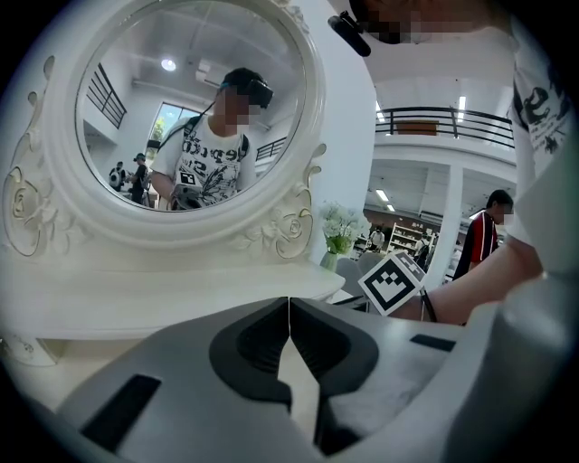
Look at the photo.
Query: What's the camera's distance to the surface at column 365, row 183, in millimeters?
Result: 727 millimeters
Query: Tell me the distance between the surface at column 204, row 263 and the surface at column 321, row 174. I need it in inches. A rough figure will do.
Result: 15 inches
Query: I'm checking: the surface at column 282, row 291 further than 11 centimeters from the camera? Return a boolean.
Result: true
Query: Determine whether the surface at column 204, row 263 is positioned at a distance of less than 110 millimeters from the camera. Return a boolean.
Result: false
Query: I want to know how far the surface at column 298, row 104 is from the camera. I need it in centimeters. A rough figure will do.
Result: 26 centimeters
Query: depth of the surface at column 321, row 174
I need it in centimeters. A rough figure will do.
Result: 38 centimeters
